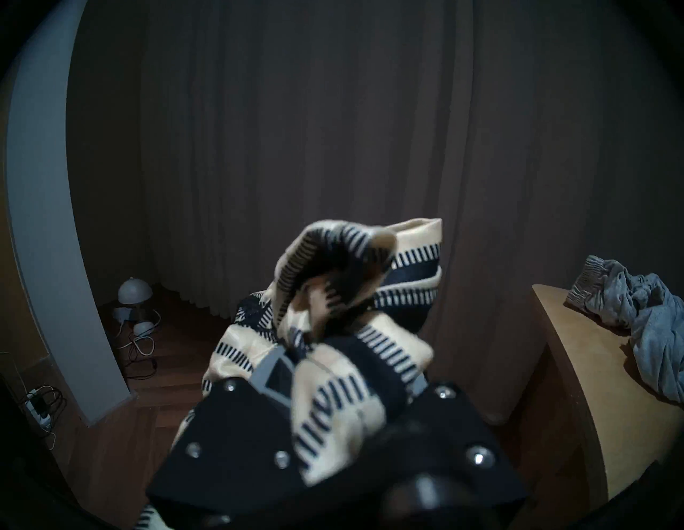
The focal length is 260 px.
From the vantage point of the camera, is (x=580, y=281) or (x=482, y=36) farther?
(x=482, y=36)

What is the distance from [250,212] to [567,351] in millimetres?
1185

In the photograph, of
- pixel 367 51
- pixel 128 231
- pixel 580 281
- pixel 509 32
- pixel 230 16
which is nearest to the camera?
pixel 580 281

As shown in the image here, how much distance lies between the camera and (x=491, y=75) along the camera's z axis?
0.646 meters

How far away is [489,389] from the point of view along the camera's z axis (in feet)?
2.981

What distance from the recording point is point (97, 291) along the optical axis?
4.692 ft

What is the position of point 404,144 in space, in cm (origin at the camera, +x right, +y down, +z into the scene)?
(21.7, -39.2, 82.3)

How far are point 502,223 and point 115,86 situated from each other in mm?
2081

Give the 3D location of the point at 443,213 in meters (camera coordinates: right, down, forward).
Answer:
(0.336, -0.163, 0.808)

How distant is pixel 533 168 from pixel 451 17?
515 millimetres

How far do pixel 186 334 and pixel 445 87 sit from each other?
1583 mm

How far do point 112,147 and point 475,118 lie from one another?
6.114 feet

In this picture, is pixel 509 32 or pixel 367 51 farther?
pixel 367 51

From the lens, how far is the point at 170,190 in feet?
4.619

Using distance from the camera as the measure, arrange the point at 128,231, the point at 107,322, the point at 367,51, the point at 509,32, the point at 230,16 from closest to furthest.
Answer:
the point at 509,32, the point at 367,51, the point at 230,16, the point at 107,322, the point at 128,231

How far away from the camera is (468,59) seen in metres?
0.646

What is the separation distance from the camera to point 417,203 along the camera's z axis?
84.7 centimetres

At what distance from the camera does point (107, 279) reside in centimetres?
147.8

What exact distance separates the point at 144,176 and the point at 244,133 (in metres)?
0.954

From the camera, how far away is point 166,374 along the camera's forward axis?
1060 mm

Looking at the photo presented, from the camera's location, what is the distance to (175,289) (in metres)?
1.710

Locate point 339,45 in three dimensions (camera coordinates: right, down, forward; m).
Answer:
(0.007, -0.749, 0.799)
